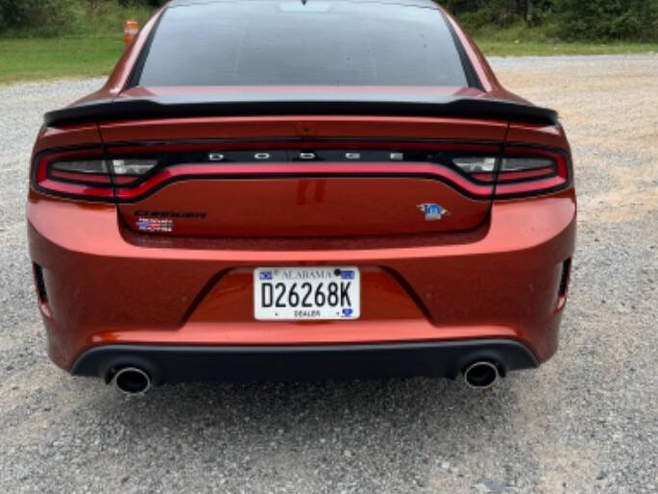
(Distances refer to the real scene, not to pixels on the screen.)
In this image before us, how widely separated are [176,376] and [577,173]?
526 cm

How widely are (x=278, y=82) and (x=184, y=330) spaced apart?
976mm

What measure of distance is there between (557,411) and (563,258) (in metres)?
0.72

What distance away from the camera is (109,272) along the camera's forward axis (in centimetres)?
256

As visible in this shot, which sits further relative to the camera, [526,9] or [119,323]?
[526,9]

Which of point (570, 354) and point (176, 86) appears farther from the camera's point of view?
point (570, 354)

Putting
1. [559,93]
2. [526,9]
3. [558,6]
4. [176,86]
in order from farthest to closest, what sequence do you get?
1. [526,9]
2. [558,6]
3. [559,93]
4. [176,86]

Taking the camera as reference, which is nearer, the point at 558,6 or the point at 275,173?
the point at 275,173

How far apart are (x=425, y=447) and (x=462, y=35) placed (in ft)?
5.89

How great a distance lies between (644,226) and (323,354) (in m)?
3.73

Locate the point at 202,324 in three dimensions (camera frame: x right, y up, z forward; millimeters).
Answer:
(-394, -237, 2576)

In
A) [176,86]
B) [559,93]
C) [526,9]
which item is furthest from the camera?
[526,9]

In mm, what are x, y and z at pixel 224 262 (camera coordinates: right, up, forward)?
(-320, -46, 2519)

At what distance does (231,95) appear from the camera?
2.65m

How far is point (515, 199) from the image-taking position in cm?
266

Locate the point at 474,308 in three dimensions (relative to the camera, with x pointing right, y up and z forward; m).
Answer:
(0.46, -0.19, 2.62)

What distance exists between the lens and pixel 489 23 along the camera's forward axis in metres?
42.7

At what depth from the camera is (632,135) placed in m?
8.92

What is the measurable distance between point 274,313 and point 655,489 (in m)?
1.33

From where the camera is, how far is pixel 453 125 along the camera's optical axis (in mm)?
2536

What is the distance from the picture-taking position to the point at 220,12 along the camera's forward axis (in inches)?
146

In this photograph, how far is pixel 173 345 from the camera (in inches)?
101

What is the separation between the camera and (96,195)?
8.54 feet
